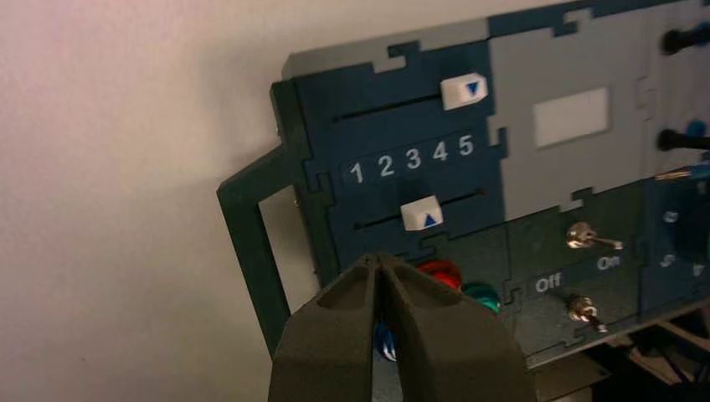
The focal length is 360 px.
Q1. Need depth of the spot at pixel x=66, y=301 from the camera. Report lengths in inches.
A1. 9.6 inches

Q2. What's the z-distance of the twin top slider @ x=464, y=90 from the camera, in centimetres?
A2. 16.5 centimetres

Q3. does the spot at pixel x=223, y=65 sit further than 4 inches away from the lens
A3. Yes

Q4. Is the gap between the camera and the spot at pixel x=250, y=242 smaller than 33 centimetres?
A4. Yes

